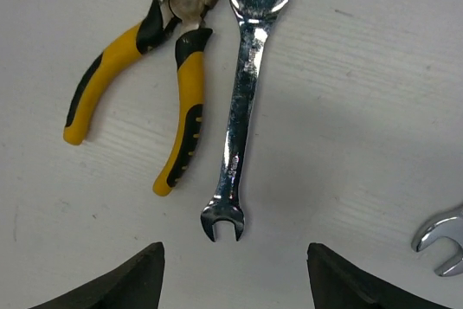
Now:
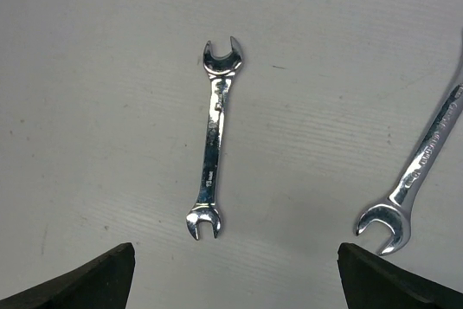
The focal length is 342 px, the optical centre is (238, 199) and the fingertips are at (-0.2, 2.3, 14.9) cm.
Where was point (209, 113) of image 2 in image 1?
[236, 76]
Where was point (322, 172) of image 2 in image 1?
[384, 170]
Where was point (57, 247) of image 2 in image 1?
[33, 234]
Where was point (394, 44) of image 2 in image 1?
out of view
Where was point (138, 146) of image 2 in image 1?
[133, 114]
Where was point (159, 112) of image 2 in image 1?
[162, 68]
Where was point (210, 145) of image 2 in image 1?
[236, 123]
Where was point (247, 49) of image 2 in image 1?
out of view
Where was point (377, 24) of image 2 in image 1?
out of view
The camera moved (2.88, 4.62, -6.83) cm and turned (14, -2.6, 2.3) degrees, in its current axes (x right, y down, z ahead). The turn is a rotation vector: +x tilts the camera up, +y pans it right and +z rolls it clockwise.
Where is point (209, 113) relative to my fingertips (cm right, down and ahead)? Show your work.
In image 1: (236, 76)
Lens distortion: small
Corrected for the turn = (236, 76) rotated by (-14, 2.6, -2.3) degrees = (248, 164)
Disparity in y = 164 - 113 = 51 px
Pixels from centre = 164 - 199 = -35 px
Depth = (focal length × move down - pixels from centre × move ahead) / disparity = (342 × 4.62 - (-35) × (-6.83)) / 51 = (1580.04 - 239.05) / 51 = 1340.99 / 51 = 26.3 cm
Right of the camera = (x - centre x) × depth / focal length = (209 - 238) × 26.3 / 342 = -2.2 cm
Down from the camera = (y - centre y) × depth / focal length = (113 - 199) × 26.3 / 342 = -6.6 cm
Offset = (right, down, depth) - fingertips = (-2.2, -6.6, 26.3) - (-0.2, 2.3, 14.9) = (-2.0, -8.9, 11.4) cm
If I closed now, would that point be between the fingertips? no
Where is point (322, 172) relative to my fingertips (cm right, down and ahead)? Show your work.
In image 1: (384, 170)
Lens distortion: small
Corrected for the turn = (384, 170) rotated by (-14, 2.6, -2.3) degrees = (404, 248)
Disparity in x = 404 - 322 = 82 px
Pixels from centre = 404 - 238 = 166 px
Depth = (focal length × move right - pixels from centre × move ahead) / disparity = (342 × 2.88 - 166 × (-6.83)) / 82 = (984.96 - (-1133.78)) / 82 = 2118.74 / 82 = 25.8 cm
Right of the camera = (x - centre x) × depth / focal length = (322 - 238) × 25.8 / 342 = 6.3 cm
Down from the camera = (y - centre y) × depth / focal length = (172 - 199) × 25.8 / 342 = -2.0 cm
Offset = (right, down, depth) - fingertips = (6.3, -2.0, 25.8) - (-0.2, 2.3, 14.9) = (6.5, -4.3, 10.9) cm
If I closed now, would that point be between the fingertips? no
